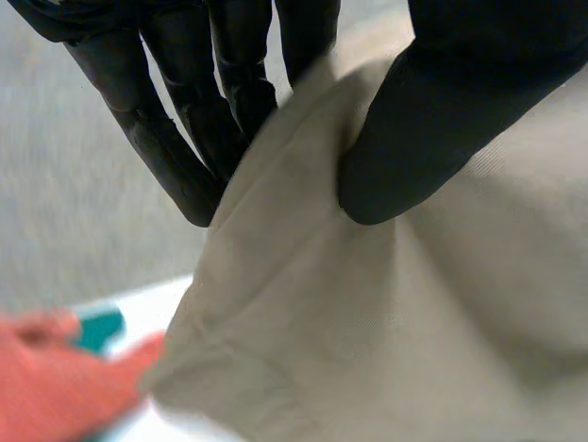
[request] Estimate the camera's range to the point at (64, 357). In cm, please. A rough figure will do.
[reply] 36 centimeters
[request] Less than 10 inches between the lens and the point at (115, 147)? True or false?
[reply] false
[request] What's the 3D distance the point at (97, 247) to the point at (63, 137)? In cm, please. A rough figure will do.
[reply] 19 centimeters
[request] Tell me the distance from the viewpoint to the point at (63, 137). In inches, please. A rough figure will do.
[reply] 23 inches
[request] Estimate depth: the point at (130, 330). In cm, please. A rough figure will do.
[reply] 53 centimeters
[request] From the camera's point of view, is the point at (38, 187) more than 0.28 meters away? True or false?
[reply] true
